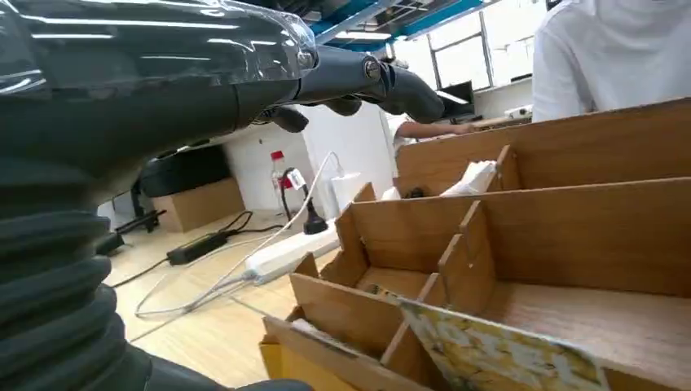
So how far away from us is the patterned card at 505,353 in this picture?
8.0 centimeters
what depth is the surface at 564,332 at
14.0 centimeters
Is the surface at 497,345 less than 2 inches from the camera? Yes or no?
no
